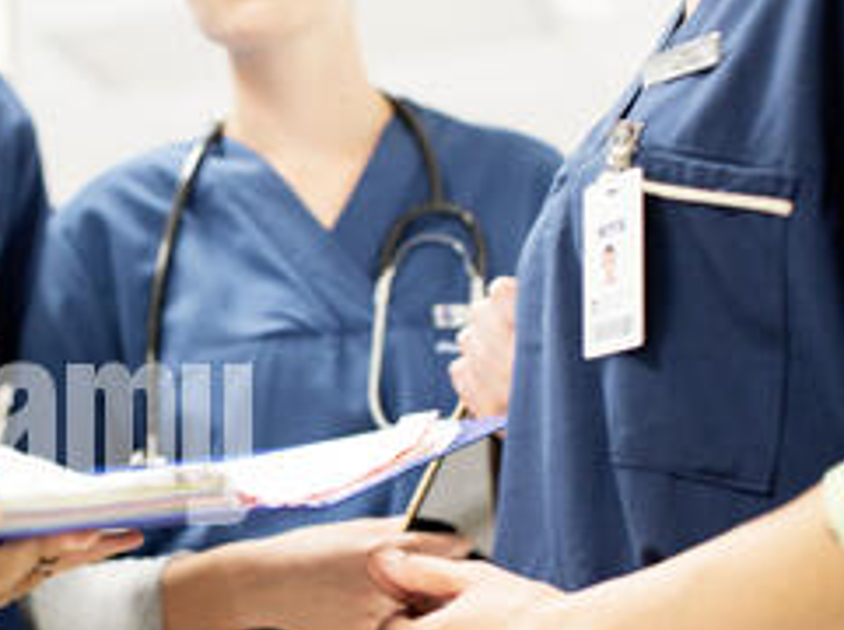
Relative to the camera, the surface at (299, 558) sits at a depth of 1.37 m.
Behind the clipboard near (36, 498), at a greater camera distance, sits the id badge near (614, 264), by 0.18 m.
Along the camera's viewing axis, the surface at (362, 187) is 1.53 m out.
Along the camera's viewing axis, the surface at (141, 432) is 1.52 m out.
